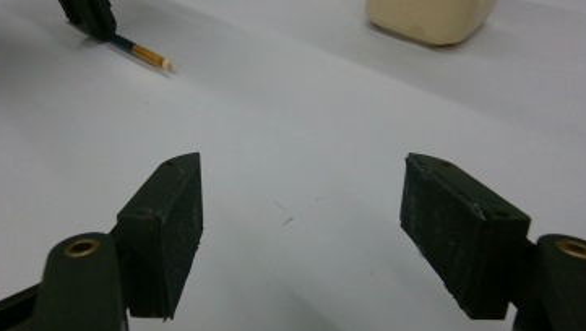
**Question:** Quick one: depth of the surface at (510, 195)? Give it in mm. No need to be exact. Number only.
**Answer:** 173

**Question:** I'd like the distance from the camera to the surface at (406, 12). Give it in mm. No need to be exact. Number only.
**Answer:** 257

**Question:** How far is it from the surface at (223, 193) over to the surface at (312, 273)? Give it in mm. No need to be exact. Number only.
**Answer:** 58

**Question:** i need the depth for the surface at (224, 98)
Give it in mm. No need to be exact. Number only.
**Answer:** 226

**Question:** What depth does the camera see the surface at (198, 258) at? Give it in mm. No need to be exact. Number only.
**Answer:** 149

